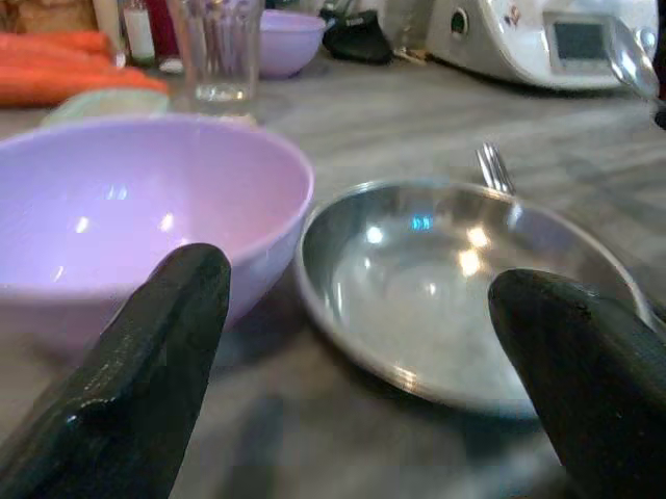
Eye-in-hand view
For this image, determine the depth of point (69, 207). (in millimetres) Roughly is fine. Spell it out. One hundred ninety millimetres
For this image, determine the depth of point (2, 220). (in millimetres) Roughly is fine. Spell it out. One hundred sixty-two millimetres
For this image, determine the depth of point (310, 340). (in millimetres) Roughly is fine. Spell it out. One hundred seventy-nine millimetres
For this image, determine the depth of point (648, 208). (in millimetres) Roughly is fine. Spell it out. Three hundred ten millimetres
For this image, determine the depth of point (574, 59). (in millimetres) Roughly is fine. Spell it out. Five hundred thirty-three millimetres
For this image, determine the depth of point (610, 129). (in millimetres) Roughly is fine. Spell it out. Four hundred fifty-five millimetres
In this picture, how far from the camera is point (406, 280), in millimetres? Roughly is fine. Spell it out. Two hundred thirteen millimetres
